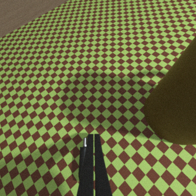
viewer distance to pixel (11, 63) - 21 cm
depth diff pixel (145, 60) - pixel (82, 140) - 5 cm
real distance pixel (20, 125) to pixel (113, 185) - 15 cm
depth at pixel (113, 185) - 12 cm
true distance pixel (145, 60) to pixel (60, 67) - 15 cm
